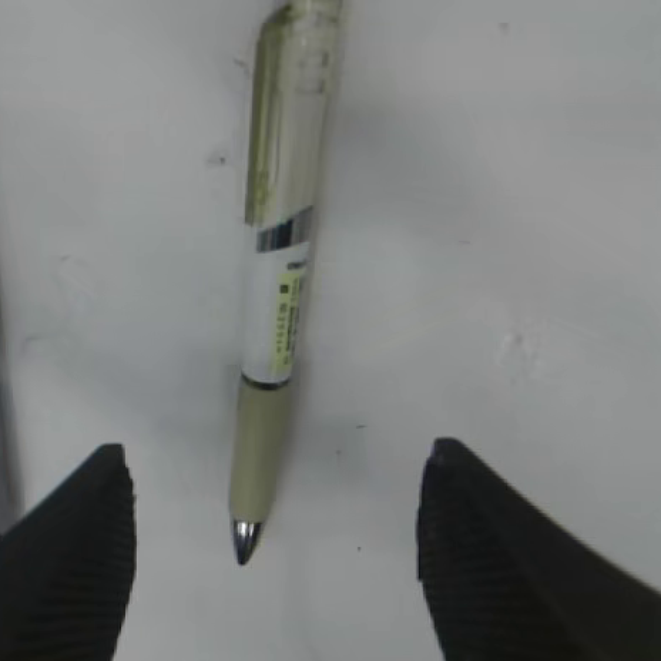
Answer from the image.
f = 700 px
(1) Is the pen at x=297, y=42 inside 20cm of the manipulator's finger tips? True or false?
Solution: true
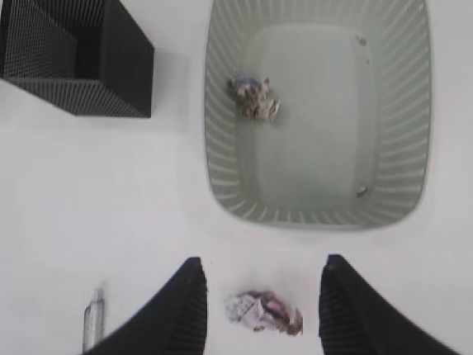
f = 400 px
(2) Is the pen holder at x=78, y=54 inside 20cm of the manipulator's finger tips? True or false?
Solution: false
